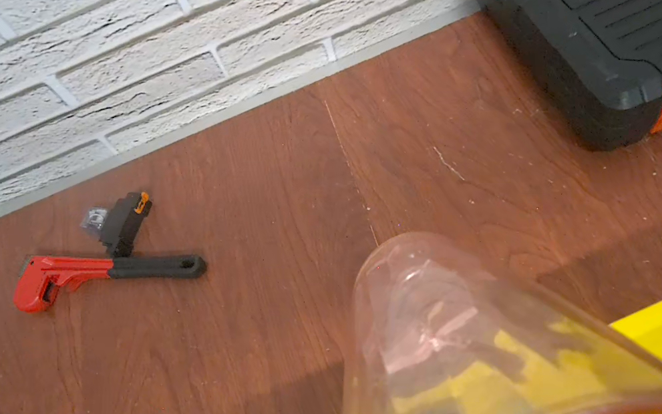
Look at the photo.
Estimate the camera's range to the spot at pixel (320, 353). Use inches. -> approx. 16.6 inches
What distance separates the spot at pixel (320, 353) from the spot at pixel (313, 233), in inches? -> approx. 4.7 inches
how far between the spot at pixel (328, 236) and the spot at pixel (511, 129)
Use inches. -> approx. 8.9 inches
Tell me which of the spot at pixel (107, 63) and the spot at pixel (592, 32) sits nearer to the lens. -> the spot at pixel (592, 32)
